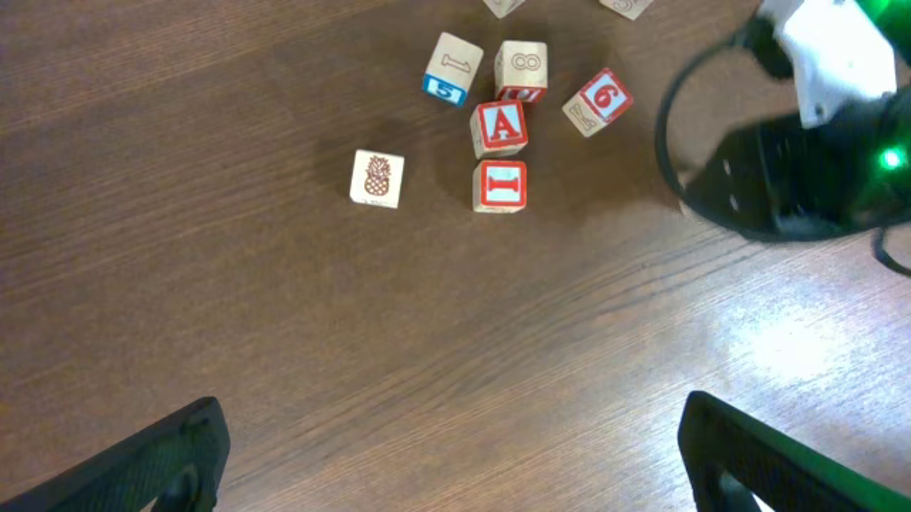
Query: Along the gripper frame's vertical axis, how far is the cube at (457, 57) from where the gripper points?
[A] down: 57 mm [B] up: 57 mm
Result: [B] up: 57 mm
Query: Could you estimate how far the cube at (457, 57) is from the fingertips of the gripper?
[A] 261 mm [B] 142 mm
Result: [A] 261 mm
